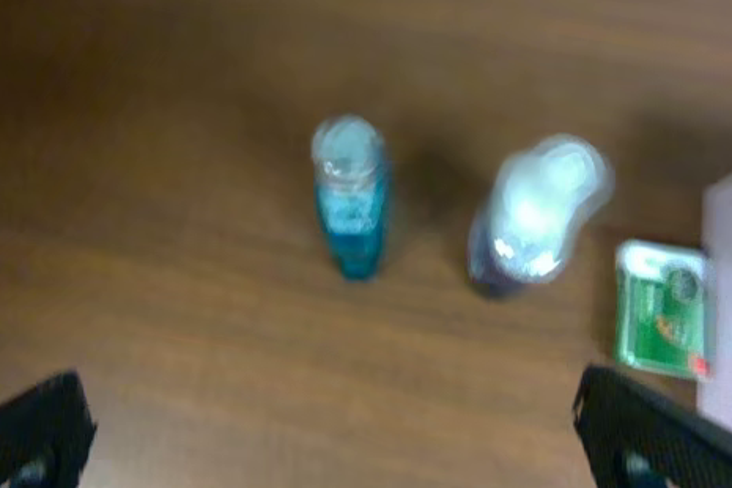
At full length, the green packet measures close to 9 centimetres.
